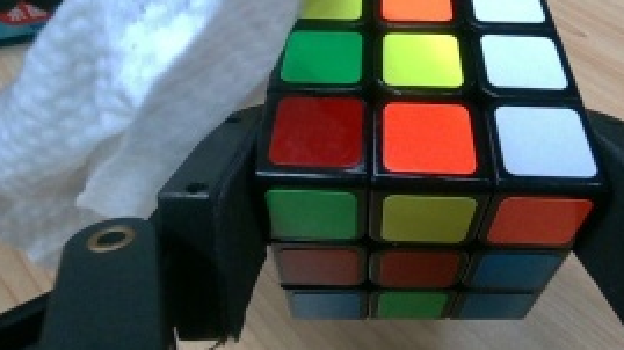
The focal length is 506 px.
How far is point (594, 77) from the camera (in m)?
0.252
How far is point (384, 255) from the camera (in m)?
0.088
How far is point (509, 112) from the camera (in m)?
0.079
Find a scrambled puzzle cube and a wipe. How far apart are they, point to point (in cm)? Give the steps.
Scrambled puzzle cube: pixel (420, 139), depth ≈ 7.5 cm
Wipe: pixel (139, 40), depth ≈ 8.3 cm
Gap in the image plane ≈ 4.8 cm
Depth gap = 8.3 − 7.5 = 0.8 cm
Straight-line distance = √(gap in the image plane² + depth gap²) = √(4.8² + 0.8²) = 4.9 cm
